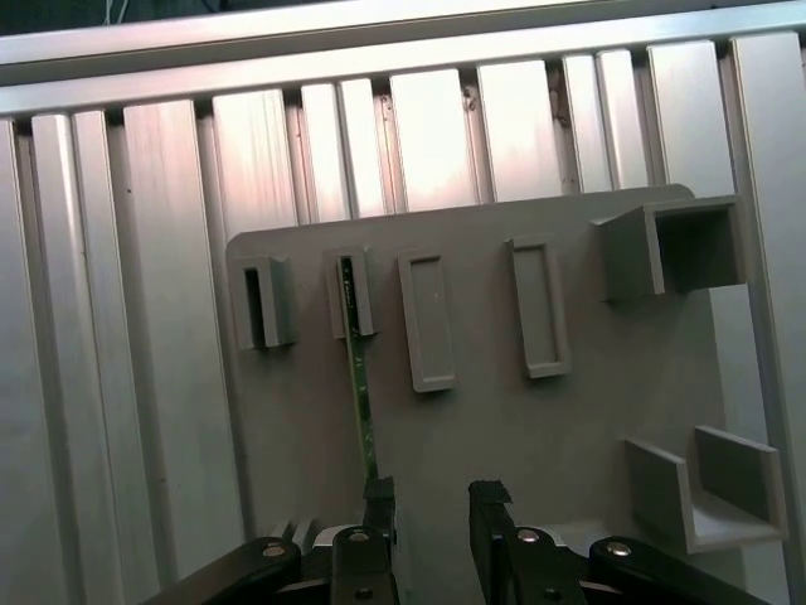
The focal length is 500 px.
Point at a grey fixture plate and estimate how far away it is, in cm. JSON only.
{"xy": [642, 377], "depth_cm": 21.5}
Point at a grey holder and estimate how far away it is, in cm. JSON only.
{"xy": [734, 509], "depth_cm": 19.2}
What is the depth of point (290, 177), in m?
0.222
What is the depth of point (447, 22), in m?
0.224
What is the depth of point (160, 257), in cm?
21.9
